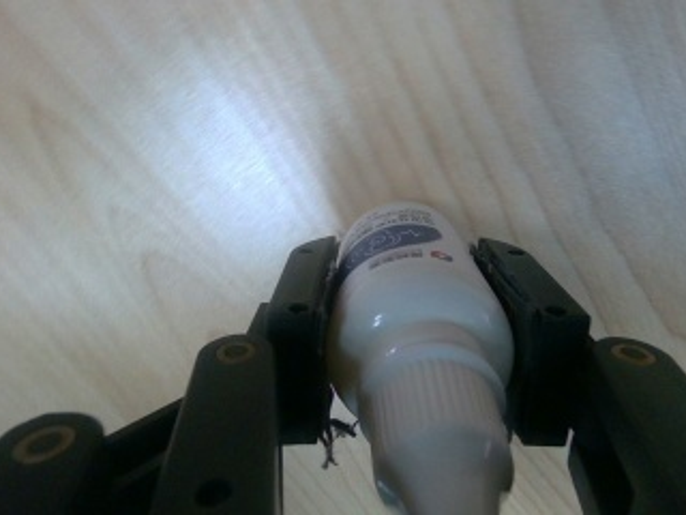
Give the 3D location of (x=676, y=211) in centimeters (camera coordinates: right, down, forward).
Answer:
(8.7, -1.2, 11.8)

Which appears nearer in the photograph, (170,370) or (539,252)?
(539,252)

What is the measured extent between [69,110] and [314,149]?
6.3cm

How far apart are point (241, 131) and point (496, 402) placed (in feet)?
0.291

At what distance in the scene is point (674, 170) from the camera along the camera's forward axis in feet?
0.374

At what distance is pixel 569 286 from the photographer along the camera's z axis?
0.128 m

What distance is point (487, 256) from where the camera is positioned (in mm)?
100

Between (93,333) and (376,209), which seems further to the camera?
(93,333)

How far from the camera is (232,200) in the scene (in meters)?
0.126

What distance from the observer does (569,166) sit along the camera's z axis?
0.116 metres

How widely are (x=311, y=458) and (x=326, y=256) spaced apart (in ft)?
0.300

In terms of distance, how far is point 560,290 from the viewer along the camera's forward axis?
7.9 centimetres

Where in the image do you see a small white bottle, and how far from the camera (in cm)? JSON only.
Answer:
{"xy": [416, 312], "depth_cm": 7.3}

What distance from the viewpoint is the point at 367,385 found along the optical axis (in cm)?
6.8

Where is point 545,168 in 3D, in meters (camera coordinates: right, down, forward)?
(0.052, -0.023, 0.116)

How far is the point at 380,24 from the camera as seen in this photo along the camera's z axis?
0.107m

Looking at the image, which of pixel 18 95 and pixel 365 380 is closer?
pixel 365 380

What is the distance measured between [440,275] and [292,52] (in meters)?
0.068
